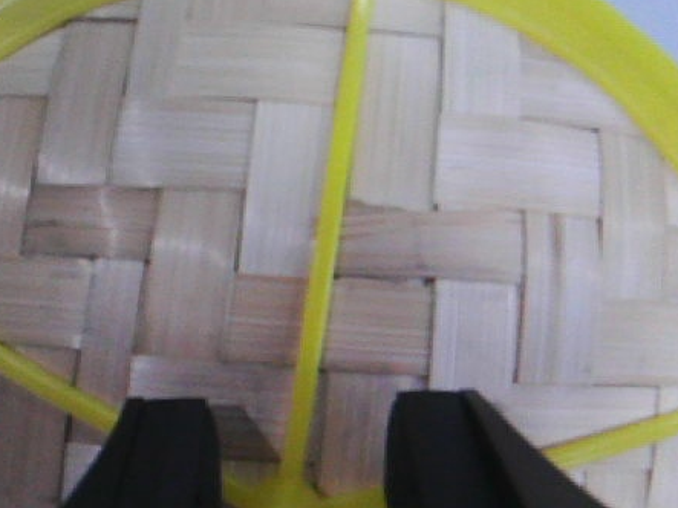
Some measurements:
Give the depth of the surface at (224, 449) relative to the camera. 0.130 m.
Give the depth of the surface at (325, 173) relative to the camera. 0.135 m.
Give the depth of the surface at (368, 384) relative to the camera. 0.133 m.
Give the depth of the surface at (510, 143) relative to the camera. 0.143 m.
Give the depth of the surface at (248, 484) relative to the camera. 0.130 m.
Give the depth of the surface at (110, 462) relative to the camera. 0.092 m.
